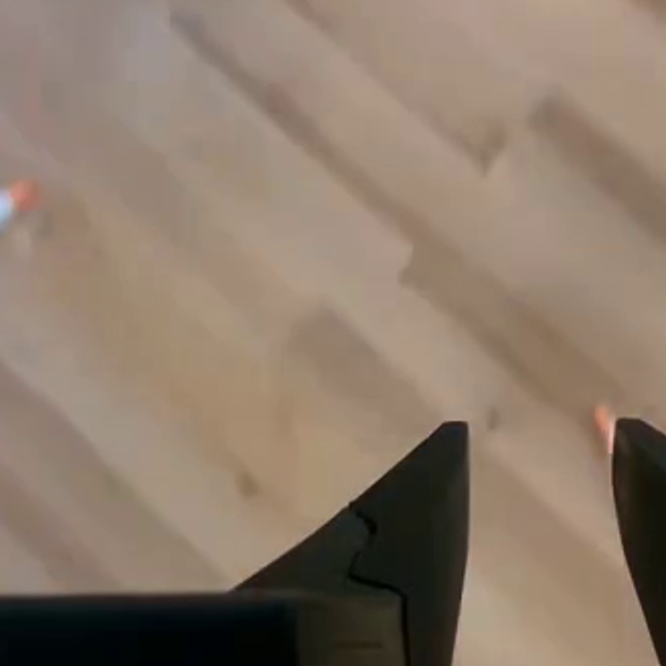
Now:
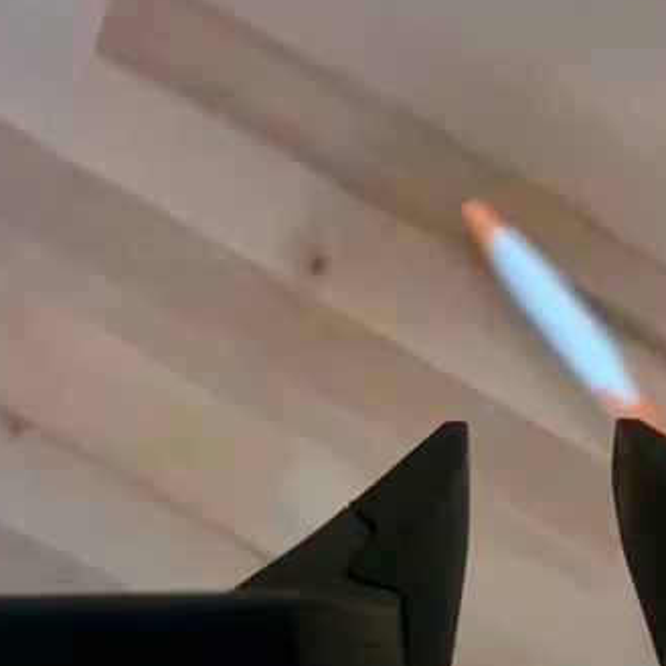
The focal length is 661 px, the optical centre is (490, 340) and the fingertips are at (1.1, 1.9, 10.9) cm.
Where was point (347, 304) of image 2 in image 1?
[506, 455]
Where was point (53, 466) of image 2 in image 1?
[264, 524]
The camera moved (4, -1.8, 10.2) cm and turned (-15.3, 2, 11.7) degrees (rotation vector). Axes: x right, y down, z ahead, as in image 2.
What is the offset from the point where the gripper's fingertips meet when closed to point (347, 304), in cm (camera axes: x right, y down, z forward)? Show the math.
Match in image 1: (506, 455)
Lens distortion: small
With the camera's turn undone = (506, 455) rotated by (15.3, -2, -11.7) degrees = (488, 275)
Parallax in x = 488 - 347 = 141 px
Pixels from centre = 488 - 490 = -2 px
Depth = (focal length * move right - pixels from centre * move ahead) / parallax = (661 * 4 - (-2) * 10.2) / 141 = (2644 - (-20.4)) / 141 = 2664.4 / 141 = 18.9 cm
Right of the camera = (x - centre x) * depth / focal length = (347 - 490) * 18.9 / 661 = -4.1 cm
Down from the camera = (y - centre y) * depth / focal length = (304 - 340) * 18.9 / 661 = -1.0 cm
Offset = (right, down, depth) - fingertips = (-4.1, -1.0, 18.9) - (1.1, 1.9, 10.9) = (-5.2, -2.9, 8.0) cm
Is that point where the fingertips would close? no
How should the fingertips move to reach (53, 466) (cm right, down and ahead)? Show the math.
Match in image 1: (264, 524)
Lens distortion: small
With the camera's turn undone = (264, 524) rotated by (15.3, -2, -11.7) degrees = (272, 387)
Parallax in x = 272 - 53 = 219 px
Pixels from centre = 272 - 490 = -218 px
Depth = (focal length * move right - pixels from centre * move ahead) / parallax = (661 * 4 - (-218) * 10.2) / 219 = (2644 - (-2223.6)) / 219 = 4867.6 / 219 = 22.2 cm
Right of the camera = (x - centre x) * depth / focal length = (53 - 490) * 22.2 / 661 = -14.7 cm
Down from the camera = (y - centre y) * depth / focal length = (466 - 340) * 22.2 / 661 = 4.2 cm
Offset = (right, down, depth) - fingertips = (-14.7, 4.2, 22.2) - (1.1, 1.9, 10.9) = (-15.8, 2.3, 11.3) cm
Is that point where the fingertips would close? no
